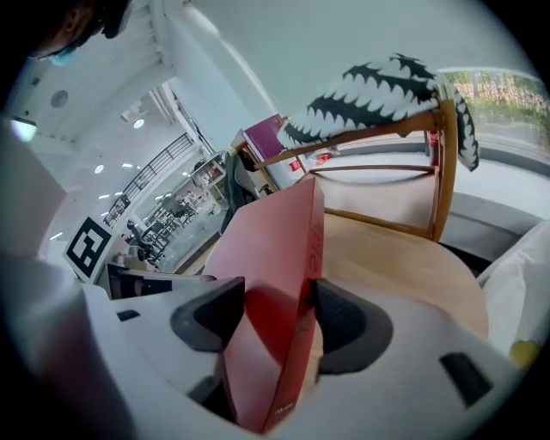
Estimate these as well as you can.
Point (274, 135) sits 55 centimeters from the camera.
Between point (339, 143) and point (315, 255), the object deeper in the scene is point (339, 143).
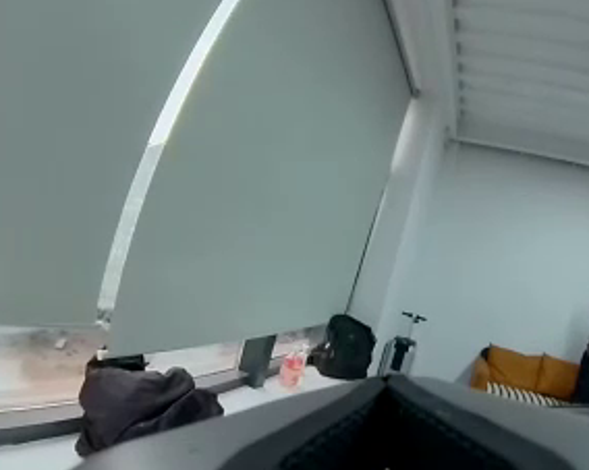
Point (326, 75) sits 127 centimeters from the camera.
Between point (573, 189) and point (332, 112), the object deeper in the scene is point (573, 189).
